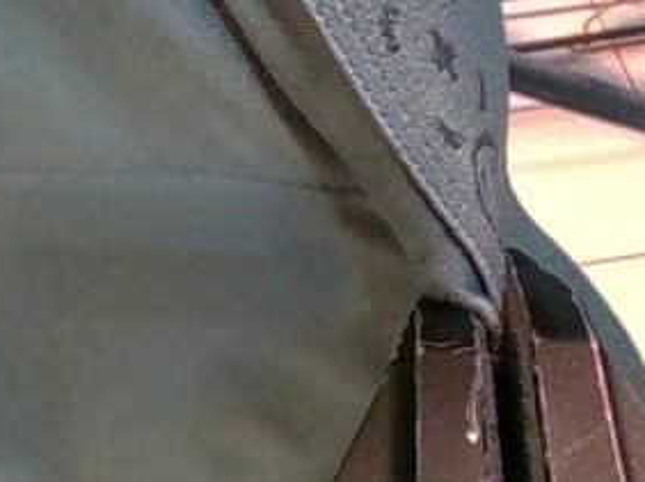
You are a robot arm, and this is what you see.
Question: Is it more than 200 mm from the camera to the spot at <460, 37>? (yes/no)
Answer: no

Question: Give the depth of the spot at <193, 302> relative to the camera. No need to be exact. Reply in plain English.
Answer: 120 mm.

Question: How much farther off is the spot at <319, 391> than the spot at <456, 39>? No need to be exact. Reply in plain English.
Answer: Roughly 26 mm.

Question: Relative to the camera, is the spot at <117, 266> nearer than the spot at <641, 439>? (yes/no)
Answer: no

